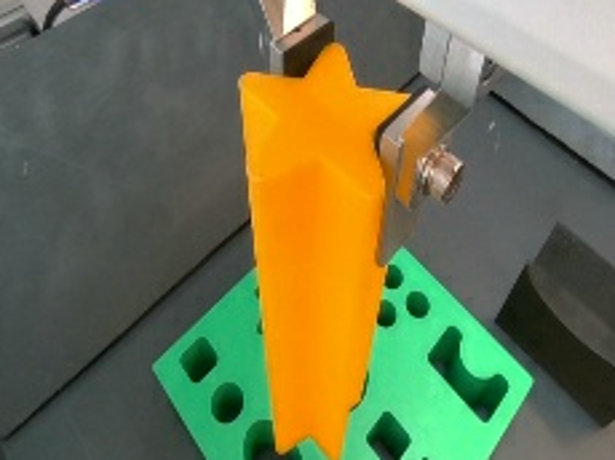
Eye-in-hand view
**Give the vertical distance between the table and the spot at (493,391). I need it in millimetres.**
It's 26 mm up.

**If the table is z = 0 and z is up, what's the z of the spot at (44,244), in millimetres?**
Its height is 80 mm.

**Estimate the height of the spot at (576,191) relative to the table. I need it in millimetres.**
Its height is 0 mm.

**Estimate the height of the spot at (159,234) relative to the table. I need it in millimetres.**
It's 41 mm up.

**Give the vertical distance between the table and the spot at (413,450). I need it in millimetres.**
It's 48 mm up.

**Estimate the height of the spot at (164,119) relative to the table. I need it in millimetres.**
Its height is 94 mm.

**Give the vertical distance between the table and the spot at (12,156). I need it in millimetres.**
Its height is 125 mm.

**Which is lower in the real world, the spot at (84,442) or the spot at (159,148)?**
It's the spot at (84,442).

